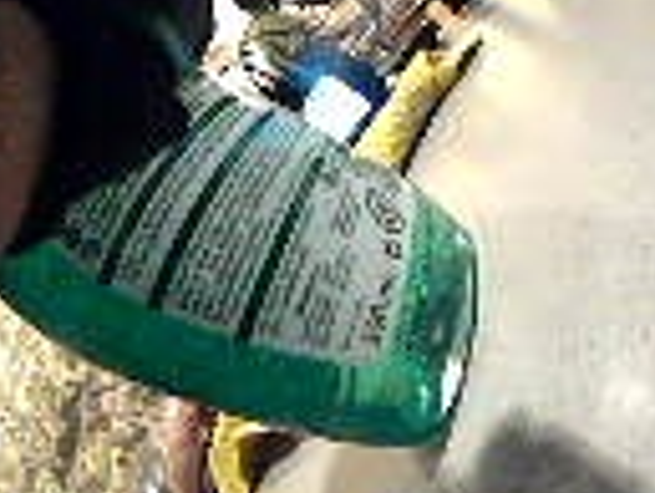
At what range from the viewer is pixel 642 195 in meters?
0.065

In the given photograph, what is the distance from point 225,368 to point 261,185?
1.51 inches

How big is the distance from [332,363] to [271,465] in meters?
0.213

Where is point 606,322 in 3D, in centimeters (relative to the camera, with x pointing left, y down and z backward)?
(-5.2, 1.3, -5.8)

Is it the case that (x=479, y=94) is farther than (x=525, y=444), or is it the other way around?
(x=479, y=94)

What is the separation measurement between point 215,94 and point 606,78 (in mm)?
117

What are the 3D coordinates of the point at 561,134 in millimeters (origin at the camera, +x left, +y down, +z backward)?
(-72, -41, -111)

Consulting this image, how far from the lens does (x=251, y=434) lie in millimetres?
227

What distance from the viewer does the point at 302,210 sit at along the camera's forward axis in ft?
0.300

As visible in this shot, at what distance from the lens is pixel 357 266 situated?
90mm

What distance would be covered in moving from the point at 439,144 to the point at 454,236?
4.91 inches

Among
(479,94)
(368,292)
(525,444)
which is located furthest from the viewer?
(479,94)

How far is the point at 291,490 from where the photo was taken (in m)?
0.191

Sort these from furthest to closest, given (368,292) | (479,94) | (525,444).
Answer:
(479,94) → (368,292) → (525,444)

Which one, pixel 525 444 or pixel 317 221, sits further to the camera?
pixel 317 221

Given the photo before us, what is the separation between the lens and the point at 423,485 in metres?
0.089

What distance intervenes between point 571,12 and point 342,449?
0.244m

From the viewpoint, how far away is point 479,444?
76 millimetres

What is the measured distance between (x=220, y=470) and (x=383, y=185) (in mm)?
283

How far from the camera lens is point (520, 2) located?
10.75 inches

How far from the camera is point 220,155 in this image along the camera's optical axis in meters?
0.089

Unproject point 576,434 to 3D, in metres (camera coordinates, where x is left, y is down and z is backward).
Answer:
(-0.042, 0.033, -0.052)
